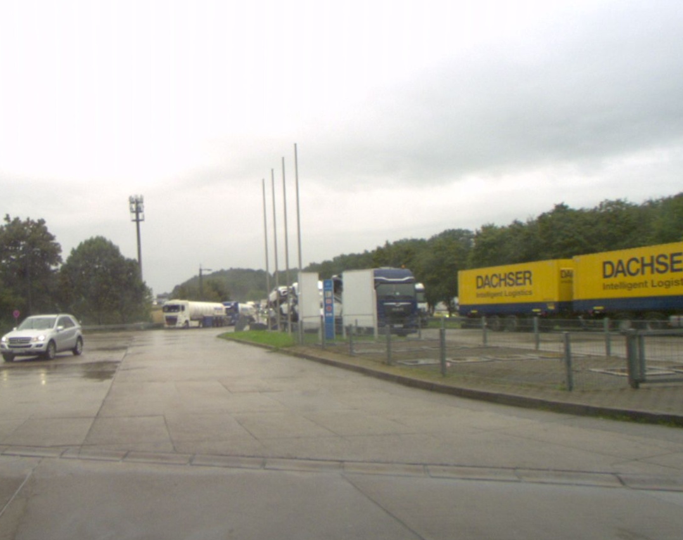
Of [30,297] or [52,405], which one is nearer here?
[52,405]

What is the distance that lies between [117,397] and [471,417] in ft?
20.7

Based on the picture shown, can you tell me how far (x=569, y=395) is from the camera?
401 inches

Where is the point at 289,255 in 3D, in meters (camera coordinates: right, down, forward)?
(-3.07, -0.85, 32.43)

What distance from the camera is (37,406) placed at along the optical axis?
9.43m

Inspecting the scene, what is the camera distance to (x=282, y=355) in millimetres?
21766

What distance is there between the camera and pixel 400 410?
9.96 m

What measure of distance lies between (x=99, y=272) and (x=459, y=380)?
54.1 m

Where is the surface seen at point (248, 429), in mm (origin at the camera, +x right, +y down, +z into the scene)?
(-1300, 2227, 8002)

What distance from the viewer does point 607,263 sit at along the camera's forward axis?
33.0 meters

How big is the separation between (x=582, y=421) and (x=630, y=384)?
1.67 metres

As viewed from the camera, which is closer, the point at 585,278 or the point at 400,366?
the point at 400,366

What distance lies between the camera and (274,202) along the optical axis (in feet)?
114

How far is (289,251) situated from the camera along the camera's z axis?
32459mm

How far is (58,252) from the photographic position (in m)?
54.2

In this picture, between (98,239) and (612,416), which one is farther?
(98,239)

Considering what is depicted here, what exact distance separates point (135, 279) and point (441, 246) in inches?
1397

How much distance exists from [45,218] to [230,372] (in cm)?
5076

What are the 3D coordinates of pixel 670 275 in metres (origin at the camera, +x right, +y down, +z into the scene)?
(13.09, 0.42, 30.22)

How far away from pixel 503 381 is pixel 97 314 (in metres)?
54.1

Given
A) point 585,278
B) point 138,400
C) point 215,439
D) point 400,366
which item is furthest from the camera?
point 585,278

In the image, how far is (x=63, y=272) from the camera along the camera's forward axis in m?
57.3

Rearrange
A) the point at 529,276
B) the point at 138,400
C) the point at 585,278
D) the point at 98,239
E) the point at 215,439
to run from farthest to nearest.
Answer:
the point at 98,239, the point at 529,276, the point at 585,278, the point at 138,400, the point at 215,439
